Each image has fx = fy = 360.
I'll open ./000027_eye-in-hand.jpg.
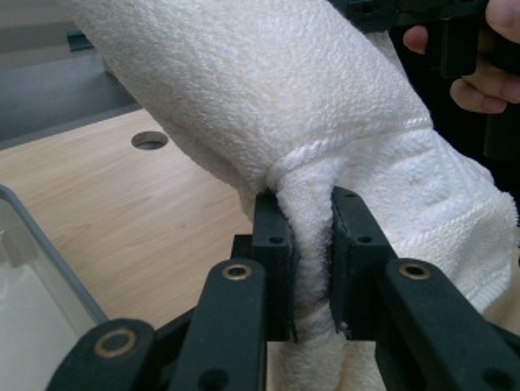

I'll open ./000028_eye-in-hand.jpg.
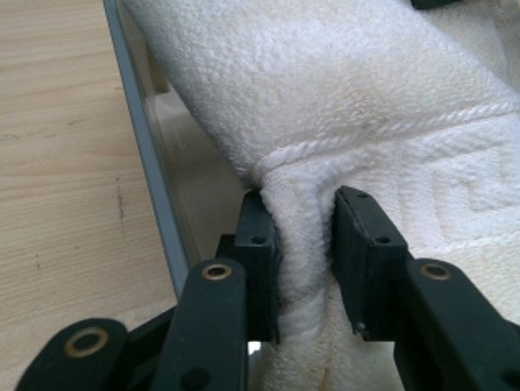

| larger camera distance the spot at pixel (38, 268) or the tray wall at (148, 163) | the spot at pixel (38, 268) |
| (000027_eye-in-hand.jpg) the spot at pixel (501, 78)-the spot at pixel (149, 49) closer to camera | the spot at pixel (149, 49) |
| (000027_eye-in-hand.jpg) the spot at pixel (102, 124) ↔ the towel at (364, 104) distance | 19.4 inches |
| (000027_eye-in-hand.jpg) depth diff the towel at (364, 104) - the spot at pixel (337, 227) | 0.8 inches |
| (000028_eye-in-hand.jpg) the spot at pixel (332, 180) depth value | 4.1 inches |
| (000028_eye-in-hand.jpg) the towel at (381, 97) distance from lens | 4.2 inches |
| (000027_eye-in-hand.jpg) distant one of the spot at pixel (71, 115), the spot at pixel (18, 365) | the spot at pixel (71, 115) |
